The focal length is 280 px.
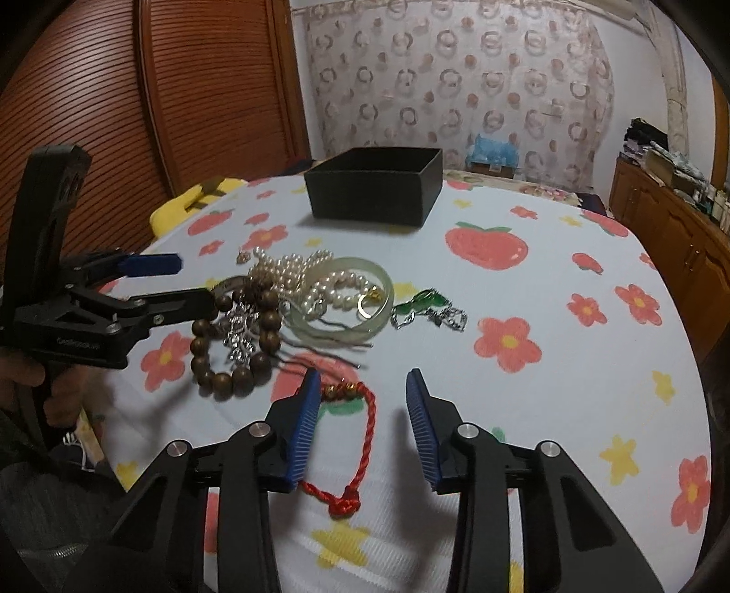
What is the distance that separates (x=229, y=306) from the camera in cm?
18.7

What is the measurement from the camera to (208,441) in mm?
127

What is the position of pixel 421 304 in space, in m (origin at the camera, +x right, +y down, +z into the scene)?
(0.039, -0.003, 0.187)

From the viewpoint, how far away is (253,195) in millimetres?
431

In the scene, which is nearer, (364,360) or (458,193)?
(364,360)

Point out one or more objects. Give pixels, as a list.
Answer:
- red cord bracelet [360,438]

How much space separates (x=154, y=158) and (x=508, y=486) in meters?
1.134

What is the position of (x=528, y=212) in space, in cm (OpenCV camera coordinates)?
(19.6, -11.4, 28.1)

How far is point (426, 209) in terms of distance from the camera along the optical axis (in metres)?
0.271

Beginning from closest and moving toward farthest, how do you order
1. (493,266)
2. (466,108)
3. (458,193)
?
(493,266), (458,193), (466,108)

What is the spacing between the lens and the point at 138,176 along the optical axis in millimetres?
637

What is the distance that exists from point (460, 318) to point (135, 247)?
3.335 ft

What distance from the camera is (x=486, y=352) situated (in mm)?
153

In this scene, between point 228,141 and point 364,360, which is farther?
point 228,141

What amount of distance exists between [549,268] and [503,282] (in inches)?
2.16

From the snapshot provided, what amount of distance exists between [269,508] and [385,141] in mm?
2328

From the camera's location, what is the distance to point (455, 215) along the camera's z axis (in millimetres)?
283

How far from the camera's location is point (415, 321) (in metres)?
0.178
